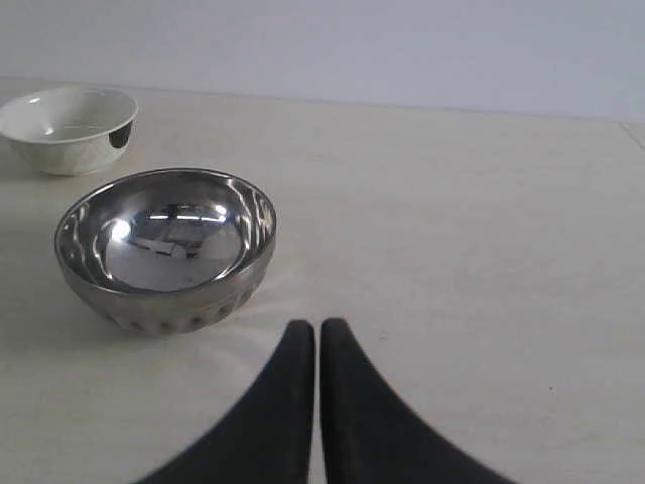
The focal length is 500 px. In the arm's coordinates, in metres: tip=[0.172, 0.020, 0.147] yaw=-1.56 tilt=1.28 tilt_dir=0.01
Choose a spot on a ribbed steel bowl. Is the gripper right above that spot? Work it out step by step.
Ribbed steel bowl: at (166, 248)
Spot straight below the gripper: below the picture
Gap right in the picture ≈ -0.114 m
Gap up in the picture ≈ 0.224 m
Picture right, in the arm's axes = (cos(yaw), sin(yaw)) = (cos(-1.56), sin(-1.56)) = (0.011, -1.000)
Picture up, in the arm's axes = (-sin(yaw), cos(yaw)) = (1.000, 0.011)
Move = gap right × picture right + gap up × picture up = -0.114 × (0.011, -1.000) + 0.224 × (1.000, 0.011) = (0.223, 0.116) m
Goal = tip + move = (0.172, 0.020) + (0.223, 0.116) = (0.395, 0.136) m
Length of the move = √(0.223² + 0.116²) = 0.251 m
Lined up (within 0.02 m)? 0.251 ≥ 0.02, so no
